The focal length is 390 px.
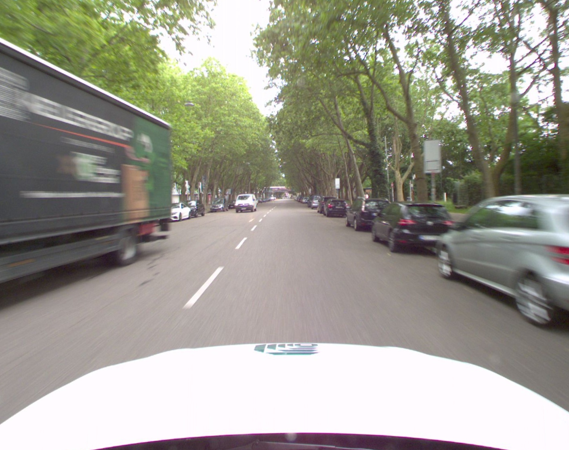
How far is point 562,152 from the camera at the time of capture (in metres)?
18.6

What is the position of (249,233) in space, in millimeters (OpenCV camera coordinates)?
(-1454, 305, 16517)

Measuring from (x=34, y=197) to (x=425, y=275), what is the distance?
22.9ft

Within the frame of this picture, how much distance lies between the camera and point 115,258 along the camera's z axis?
31.4 feet

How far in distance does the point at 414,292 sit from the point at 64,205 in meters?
6.09

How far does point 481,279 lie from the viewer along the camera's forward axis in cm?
632

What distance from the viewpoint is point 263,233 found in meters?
16.0

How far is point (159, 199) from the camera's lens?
11014 millimetres

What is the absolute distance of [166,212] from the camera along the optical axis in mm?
11565

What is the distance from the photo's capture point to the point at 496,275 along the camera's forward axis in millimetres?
5825

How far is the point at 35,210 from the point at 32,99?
1.71 metres

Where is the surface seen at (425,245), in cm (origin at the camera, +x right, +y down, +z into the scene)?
(386, 54, 1083)

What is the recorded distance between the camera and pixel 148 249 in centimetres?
1042

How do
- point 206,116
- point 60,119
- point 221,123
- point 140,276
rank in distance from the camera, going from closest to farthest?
point 60,119 → point 140,276 → point 221,123 → point 206,116

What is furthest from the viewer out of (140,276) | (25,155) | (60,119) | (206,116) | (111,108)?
(206,116)

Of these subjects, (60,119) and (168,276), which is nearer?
(60,119)

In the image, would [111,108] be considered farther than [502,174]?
No

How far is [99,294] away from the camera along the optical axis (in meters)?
6.44

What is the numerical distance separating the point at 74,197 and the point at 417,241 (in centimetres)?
824

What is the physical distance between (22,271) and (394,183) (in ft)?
155

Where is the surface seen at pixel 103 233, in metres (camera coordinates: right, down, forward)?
(-3.92, 0.18, 8.51)

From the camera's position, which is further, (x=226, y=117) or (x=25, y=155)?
(x=226, y=117)

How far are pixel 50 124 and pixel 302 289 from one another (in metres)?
4.97
